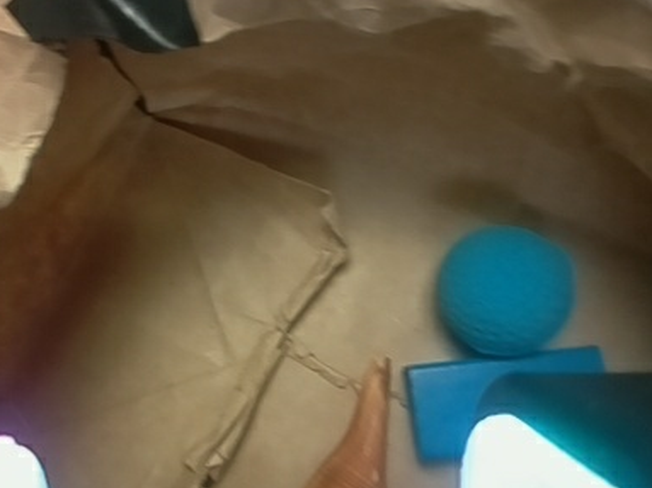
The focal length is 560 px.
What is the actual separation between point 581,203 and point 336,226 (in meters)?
0.081

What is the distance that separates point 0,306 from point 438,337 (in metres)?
0.160

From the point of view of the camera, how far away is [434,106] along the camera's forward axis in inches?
7.63

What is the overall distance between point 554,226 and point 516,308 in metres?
0.042

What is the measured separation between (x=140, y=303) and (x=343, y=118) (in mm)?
102

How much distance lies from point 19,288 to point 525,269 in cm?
17.7

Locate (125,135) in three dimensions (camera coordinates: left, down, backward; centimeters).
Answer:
(8.0, -4.4, -21.7)

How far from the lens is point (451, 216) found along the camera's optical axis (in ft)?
0.695

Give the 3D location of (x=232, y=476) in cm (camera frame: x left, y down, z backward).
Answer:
(3.1, 8.0, -18.9)

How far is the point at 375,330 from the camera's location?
0.204m

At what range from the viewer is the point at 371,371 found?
19.7 cm

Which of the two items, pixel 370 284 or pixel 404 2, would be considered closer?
pixel 404 2

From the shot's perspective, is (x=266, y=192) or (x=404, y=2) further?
(x=266, y=192)

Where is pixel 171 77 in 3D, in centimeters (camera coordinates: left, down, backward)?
(5.2, -5.8, -18.8)

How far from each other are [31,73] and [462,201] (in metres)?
0.152

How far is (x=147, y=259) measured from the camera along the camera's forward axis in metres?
0.210

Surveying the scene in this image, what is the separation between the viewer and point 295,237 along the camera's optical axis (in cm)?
20.9

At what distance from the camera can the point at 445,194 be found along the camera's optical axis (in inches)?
8.34

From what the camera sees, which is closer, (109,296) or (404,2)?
(404,2)

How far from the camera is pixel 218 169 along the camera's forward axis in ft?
0.712

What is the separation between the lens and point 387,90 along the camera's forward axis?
0.193 m
